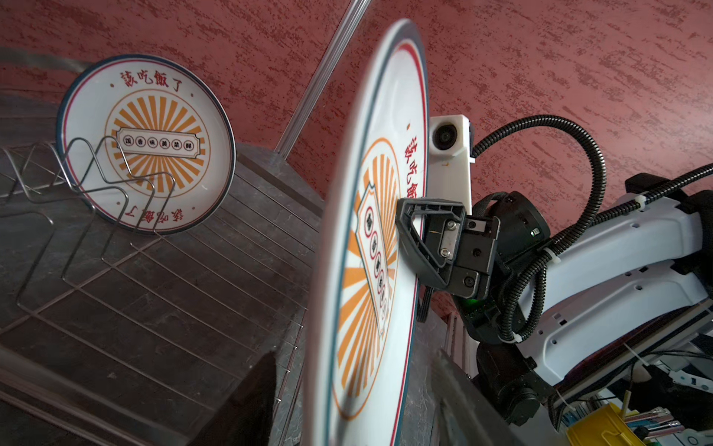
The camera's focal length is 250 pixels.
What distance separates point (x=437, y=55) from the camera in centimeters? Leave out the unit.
66.3
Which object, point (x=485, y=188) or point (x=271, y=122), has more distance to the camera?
point (x=271, y=122)
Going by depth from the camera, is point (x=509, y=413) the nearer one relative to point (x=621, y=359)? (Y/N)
Y.
